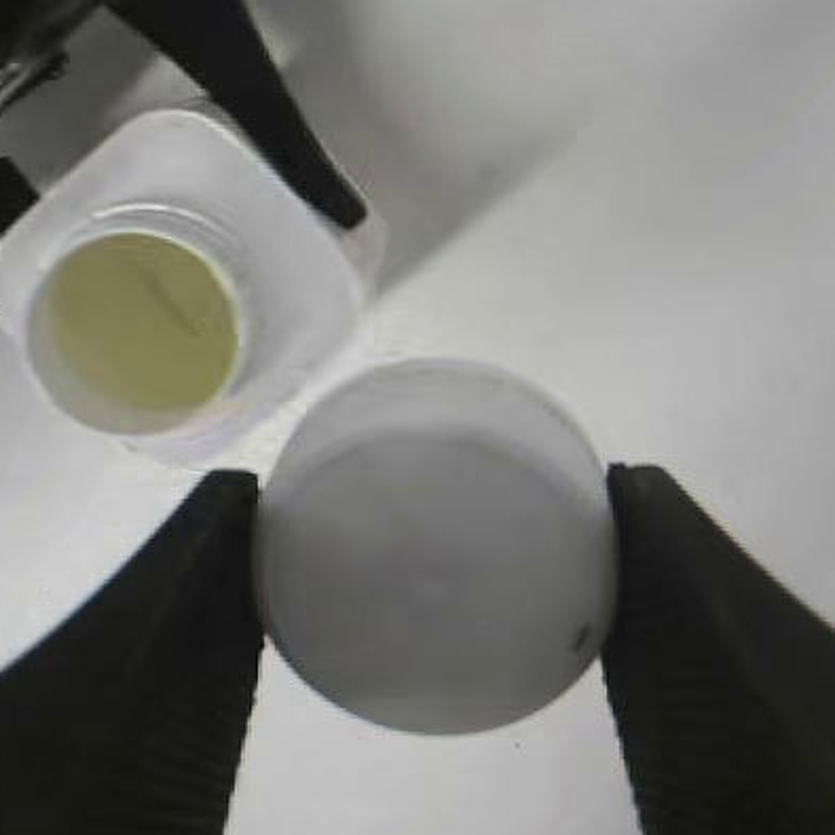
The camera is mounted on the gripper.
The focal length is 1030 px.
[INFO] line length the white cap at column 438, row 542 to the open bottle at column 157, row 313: 75 millimeters
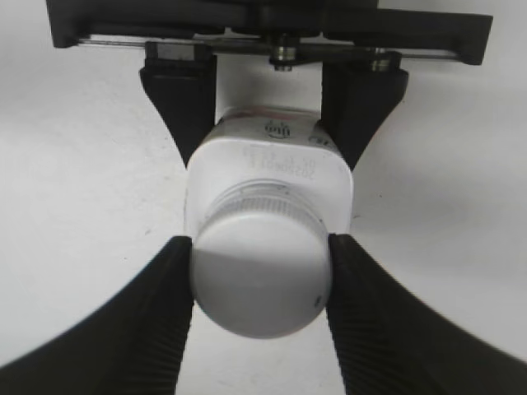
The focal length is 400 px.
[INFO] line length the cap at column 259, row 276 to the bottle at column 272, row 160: 41 millimeters
